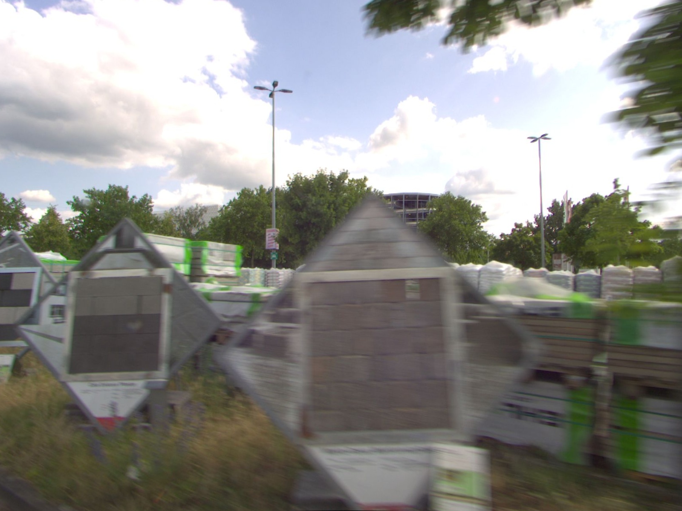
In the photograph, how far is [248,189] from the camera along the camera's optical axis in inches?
2070

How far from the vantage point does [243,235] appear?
5528cm

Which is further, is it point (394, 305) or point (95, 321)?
point (95, 321)

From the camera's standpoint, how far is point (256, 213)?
48.9m

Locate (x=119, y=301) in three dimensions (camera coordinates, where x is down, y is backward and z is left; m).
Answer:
(0.38, -3.65, 1.92)

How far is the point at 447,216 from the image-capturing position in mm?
58869

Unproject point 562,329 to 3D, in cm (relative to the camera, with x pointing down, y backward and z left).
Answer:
(52, -301, -160)

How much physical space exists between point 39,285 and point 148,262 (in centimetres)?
234

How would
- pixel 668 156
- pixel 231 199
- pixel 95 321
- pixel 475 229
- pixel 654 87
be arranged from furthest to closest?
1. pixel 475 229
2. pixel 231 199
3. pixel 95 321
4. pixel 668 156
5. pixel 654 87

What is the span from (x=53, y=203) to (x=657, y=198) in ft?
120

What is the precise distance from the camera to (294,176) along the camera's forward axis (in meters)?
21.9

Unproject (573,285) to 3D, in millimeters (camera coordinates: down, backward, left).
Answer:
(1021, -14723, -8226)

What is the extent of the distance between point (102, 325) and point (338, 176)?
20.5 meters

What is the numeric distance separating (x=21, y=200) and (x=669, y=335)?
71097mm

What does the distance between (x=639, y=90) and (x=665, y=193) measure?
0.41m

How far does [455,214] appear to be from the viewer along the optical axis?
6083cm

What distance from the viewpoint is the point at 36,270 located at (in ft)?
16.5

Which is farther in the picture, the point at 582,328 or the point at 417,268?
the point at 582,328

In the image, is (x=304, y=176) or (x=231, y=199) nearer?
(x=304, y=176)

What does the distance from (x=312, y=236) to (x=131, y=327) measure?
19.1m

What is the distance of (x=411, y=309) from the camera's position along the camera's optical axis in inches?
91.6

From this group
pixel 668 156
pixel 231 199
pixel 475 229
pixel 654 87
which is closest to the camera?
pixel 654 87

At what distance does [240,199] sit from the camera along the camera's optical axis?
1909 inches
